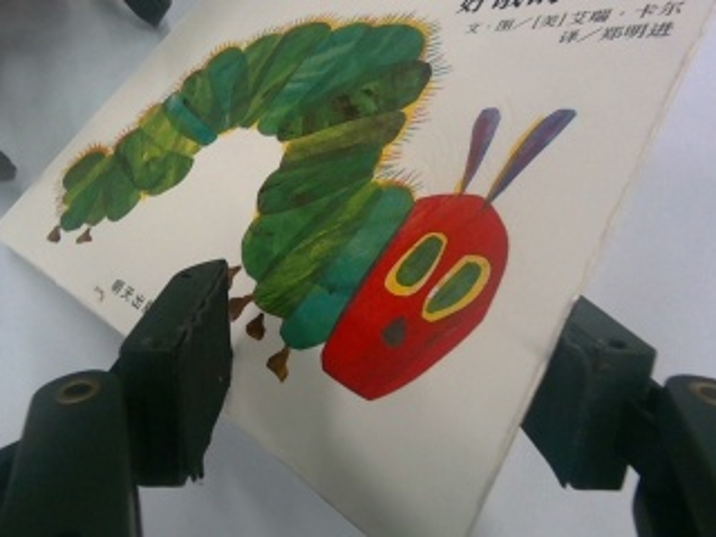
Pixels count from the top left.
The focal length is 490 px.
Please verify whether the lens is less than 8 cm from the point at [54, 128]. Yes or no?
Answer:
No.
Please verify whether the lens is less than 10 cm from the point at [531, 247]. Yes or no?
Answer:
Yes.
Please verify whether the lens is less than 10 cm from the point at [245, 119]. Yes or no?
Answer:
No.
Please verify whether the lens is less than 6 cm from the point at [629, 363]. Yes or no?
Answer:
No.
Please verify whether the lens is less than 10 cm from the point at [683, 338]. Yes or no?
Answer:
No.
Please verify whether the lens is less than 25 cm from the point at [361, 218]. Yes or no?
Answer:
Yes.
